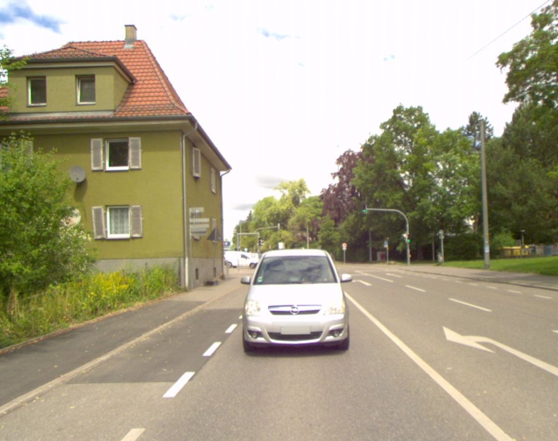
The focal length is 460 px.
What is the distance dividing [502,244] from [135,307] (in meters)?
57.4

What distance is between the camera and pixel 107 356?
7531 millimetres

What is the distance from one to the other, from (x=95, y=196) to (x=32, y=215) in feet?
29.2

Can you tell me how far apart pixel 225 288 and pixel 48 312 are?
12.5 metres

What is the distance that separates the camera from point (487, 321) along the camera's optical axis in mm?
10064

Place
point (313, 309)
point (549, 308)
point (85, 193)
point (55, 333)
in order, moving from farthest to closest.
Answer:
point (85, 193) → point (549, 308) → point (55, 333) → point (313, 309)

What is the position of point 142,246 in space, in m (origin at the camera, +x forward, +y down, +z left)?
(18.58, 1.09, 5.42)

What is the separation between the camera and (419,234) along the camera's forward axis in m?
57.9

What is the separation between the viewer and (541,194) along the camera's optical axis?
135 ft

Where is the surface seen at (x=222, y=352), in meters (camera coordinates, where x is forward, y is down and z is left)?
(7.55, 2.23, 0.94)

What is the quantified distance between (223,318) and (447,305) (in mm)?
6551

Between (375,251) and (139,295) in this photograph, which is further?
(375,251)

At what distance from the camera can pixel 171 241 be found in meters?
18.5

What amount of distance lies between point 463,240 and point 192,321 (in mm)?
48707

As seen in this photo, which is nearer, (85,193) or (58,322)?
(58,322)

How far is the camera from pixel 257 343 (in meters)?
6.30

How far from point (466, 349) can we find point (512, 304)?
6826mm

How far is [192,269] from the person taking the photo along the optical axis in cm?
1875

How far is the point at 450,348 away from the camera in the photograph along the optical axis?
24.3 feet

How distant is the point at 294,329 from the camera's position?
6.96 meters

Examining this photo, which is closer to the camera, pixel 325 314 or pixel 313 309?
pixel 313 309

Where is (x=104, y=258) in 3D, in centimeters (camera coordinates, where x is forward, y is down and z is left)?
(1861, 156, 698)

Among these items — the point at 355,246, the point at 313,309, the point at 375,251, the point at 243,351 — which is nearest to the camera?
the point at 313,309
